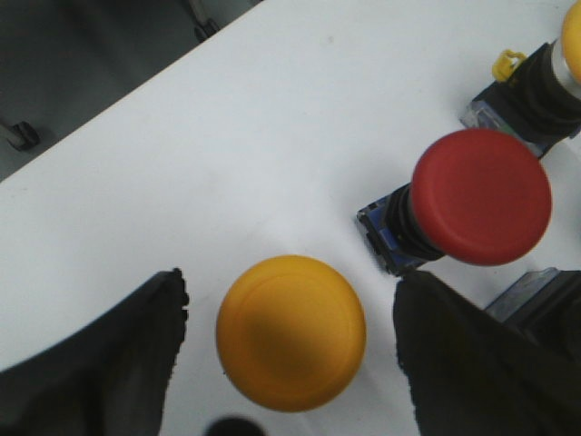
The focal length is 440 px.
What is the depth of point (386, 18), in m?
0.214
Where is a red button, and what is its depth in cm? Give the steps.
Pixel: (481, 191)
Endpoints: (410, 197), (550, 197)
Size in pixels = 550 - 410 = 140 px
Actual size ≈ 3.7 cm
Depth = focal length * actual size / size in pixels = 440 * 3.7 / 140 = 11.6 cm
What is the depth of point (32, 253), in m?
0.186
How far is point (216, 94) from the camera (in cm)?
20.3
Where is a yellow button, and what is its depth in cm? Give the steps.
Pixel: (291, 324)
Endpoints: (290, 255), (290, 411)
Size in pixels = 411 - 255 = 156 px
Actual size ≈ 3.7 cm
Depth = focal length * actual size / size in pixels = 440 * 3.7 / 156 = 10.4 cm
